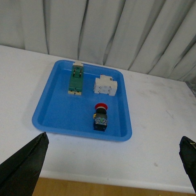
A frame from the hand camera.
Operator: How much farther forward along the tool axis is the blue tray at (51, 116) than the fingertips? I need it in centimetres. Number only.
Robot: 29.2
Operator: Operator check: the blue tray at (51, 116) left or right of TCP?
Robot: left
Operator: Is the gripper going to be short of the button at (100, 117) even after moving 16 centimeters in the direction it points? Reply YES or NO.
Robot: YES
